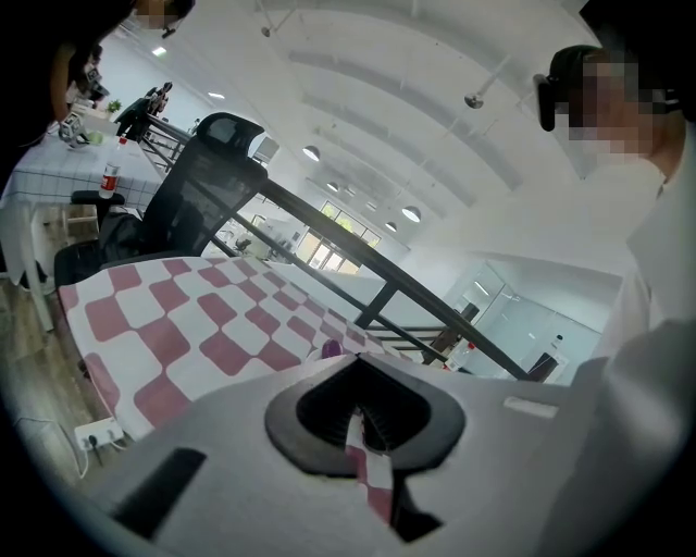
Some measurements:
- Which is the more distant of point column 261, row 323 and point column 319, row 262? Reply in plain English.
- Point column 319, row 262 is the more distant one.
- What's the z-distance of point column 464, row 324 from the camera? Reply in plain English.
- Looks like 0.73m.
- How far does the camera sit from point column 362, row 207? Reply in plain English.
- 5.72m.
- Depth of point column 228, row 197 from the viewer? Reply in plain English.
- Looks like 0.50m.
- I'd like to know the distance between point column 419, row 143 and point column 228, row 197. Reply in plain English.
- Around 3.90m, point to point.
